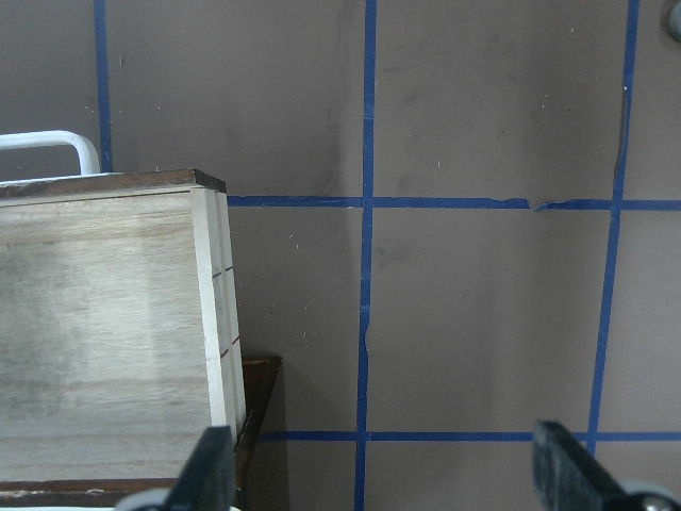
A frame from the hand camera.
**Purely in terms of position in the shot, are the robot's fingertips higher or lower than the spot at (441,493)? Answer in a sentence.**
The robot's fingertips are higher in the shot.

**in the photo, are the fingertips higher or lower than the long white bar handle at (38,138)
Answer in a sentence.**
The fingertips are lower in the photo.

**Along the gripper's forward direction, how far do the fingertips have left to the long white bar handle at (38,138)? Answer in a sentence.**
Only counting the approach direction, the long white bar handle at (38,138) is forward of the fingertip plane by 164 mm.

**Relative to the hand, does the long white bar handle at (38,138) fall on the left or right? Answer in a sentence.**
With the gripper as reference, the long white bar handle at (38,138) sits to the left.

